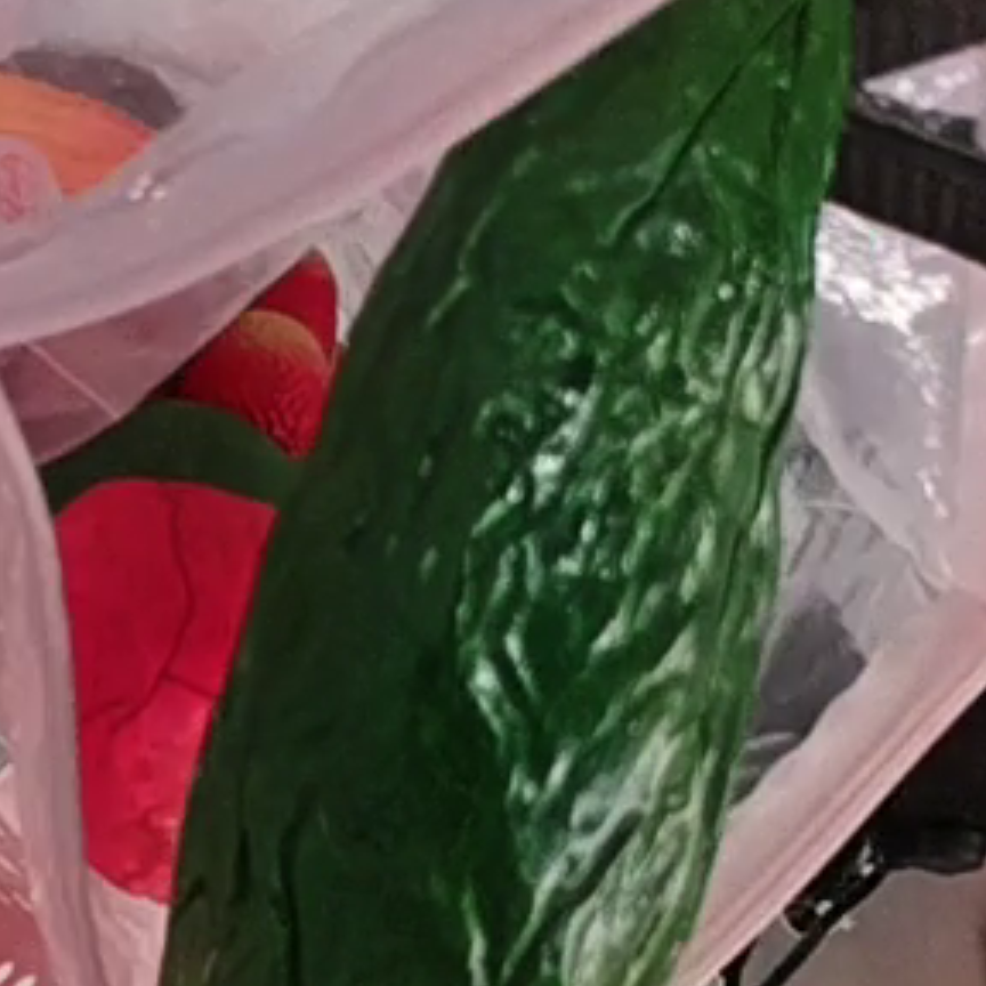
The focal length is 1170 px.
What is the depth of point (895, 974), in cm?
58.7
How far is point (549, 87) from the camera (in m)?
0.084
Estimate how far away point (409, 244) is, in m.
0.087
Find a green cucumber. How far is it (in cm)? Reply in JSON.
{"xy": [481, 734], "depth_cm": 7.3}
